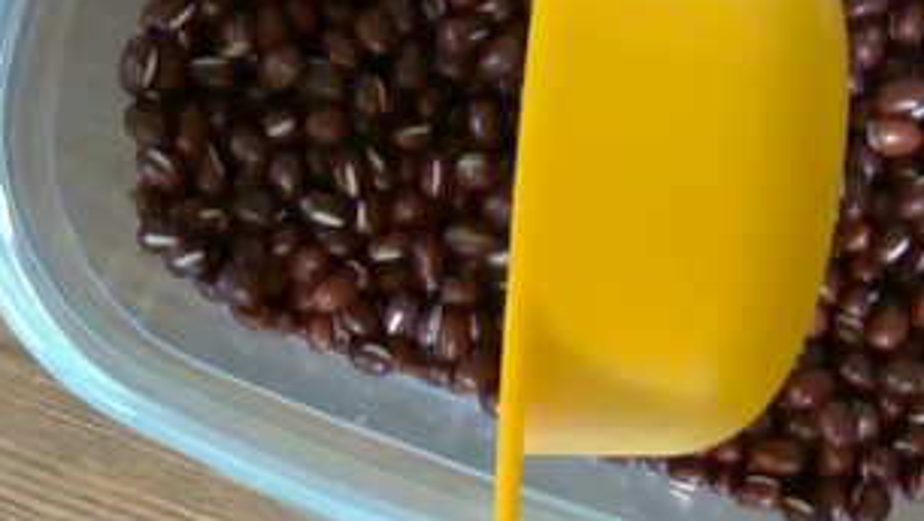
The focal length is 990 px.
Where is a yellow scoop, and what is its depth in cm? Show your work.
Pixel: (683, 134)
Opposite edges: (515, 199), (832, 223)
Size in pixels = √((832 − 515)² + (223 − 199)²) = 318 px
True size ≈ 3.4 cm
Depth = focal length × true size ÷ size in pixels = 990 × 3.4 ÷ 318 = 10.6 cm
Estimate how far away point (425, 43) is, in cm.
14.9
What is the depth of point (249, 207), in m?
0.148
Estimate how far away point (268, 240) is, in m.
0.150
